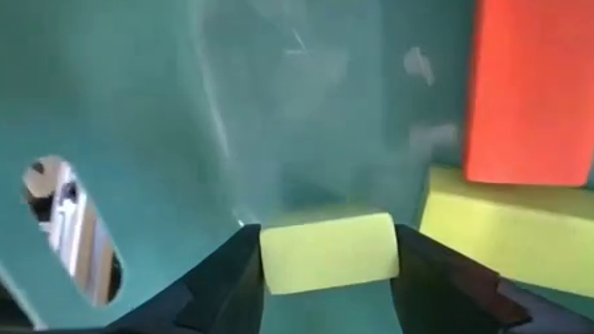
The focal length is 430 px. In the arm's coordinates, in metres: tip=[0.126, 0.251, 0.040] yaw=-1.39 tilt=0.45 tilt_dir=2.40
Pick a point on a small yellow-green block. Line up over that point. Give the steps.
Small yellow-green block: at (329, 250)
Where the gripper would land: (333, 241)
Error right in the picture ≈ 0.002 m
Error up in the picture ≈ 0.009 m, after correcting for the viewing angle (in raw pixels, the point is below the landing spot)
Picture right, in the arm's axes = (cos(yaw), sin(yaw)) = (cos(-1.39), sin(-1.39)) = (0.180, -0.984)
Picture up, in the arm's axes = (-sin(yaw), cos(yaw)) = (0.984, 0.180)
Move = error right × picture right + error up × picture up = 0.002 × (0.180, -0.984) + 0.009 × (0.984, 0.180) = (0.009, 0.000) m
New position = tip + move = (0.126, 0.251) + (0.009, 0.000) = (0.135, 0.251) m
Distance to move = √(0.009² + 0.000²) = 0.009 m
Lined up to begin with (within 0.02 m)? 0.009 < 0.02, so yes
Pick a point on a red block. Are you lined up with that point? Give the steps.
Red block: at (548, 54)
Where the gripper would land: (333, 241)
Error right in the picture ≈ 0.038 m
Error up in the picture ≈ 0.044 m
Picture right, in the arm's axes = (cos(yaw), sin(yaw)) = (cos(-1.39), sin(-1.39)) = (0.180, -0.984)
Picture up, in the arm's axes = (-sin(yaw), cos(yaw)) = (0.984, 0.180)
Move = error right × picture right + error up × picture up = 0.038 × (0.180, -0.984) + 0.044 × (0.984, 0.180) = (0.050, -0.029) m
New position = tip + move = (0.126, 0.251) + (0.050, -0.029) = (0.176, 0.222) m
Distance to move = √(0.050² + (-0.029)²) = 0.058 m
Lined up (within 0.02 m)? 0.058 ≥ 0.02, so no
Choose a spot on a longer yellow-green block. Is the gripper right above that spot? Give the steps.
Longer yellow-green block: at (541, 240)
Where the gripper would land: (333, 241)
Error right in the picture ≈ 0.053 m
Error up in the picture ≈ -0.011 m
Picture right, in the arm's axes = (cos(yaw), sin(yaw)) = (cos(-1.39), sin(-1.39)) = (0.180, -0.984)
Picture up, in the arm's axes = (-sin(yaw), cos(yaw)) = (0.984, 0.180)
Move = error right × picture right + error up × picture up = 0.053 × (0.180, -0.984) + (-0.011) × (0.984, 0.180) = (-0.001, -0.054) m
New position = tip + move = (0.126, 0.251) + (-0.001, -0.054) = (0.125, 0.197) m
Distance to move = √((-0.001)² + (-0.054)²) = 0.054 m
Lined up (within 0.02 m)? 0.054 ≥ 0.02, so no
